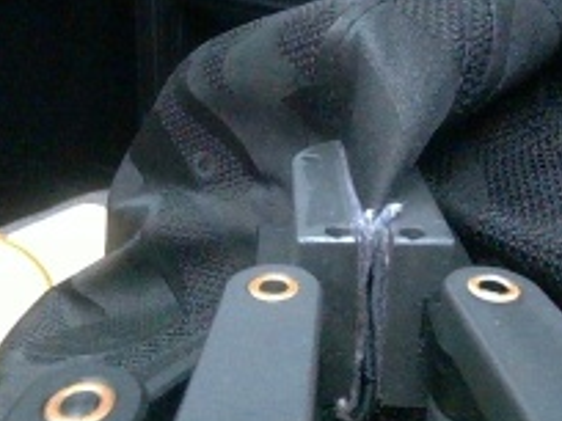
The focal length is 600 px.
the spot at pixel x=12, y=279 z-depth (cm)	69.3
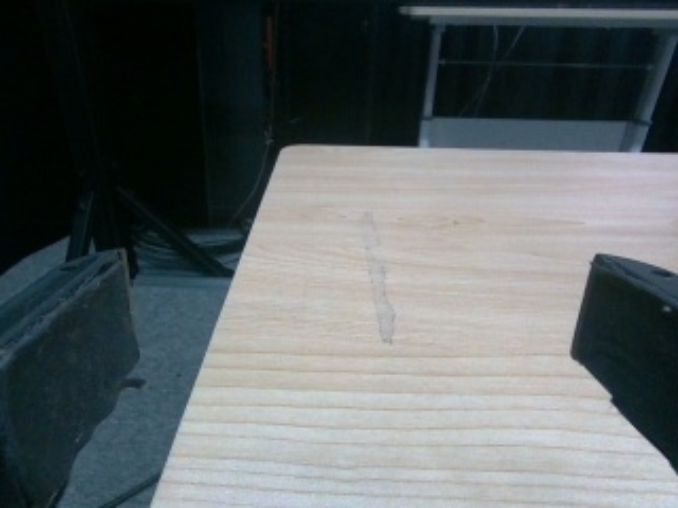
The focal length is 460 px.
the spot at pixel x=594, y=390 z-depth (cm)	19.3
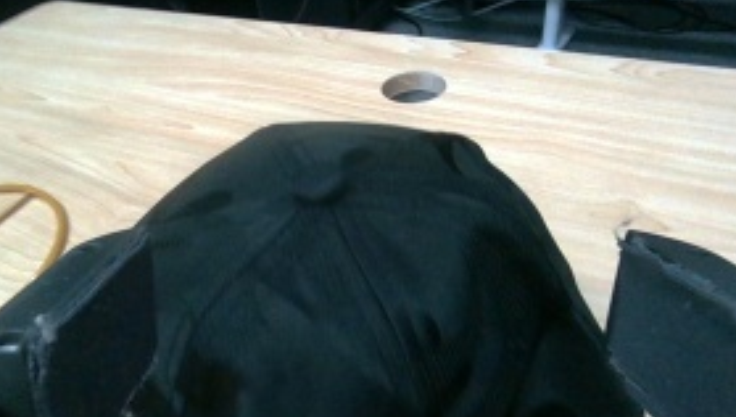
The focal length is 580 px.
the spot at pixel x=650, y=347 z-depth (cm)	8.8
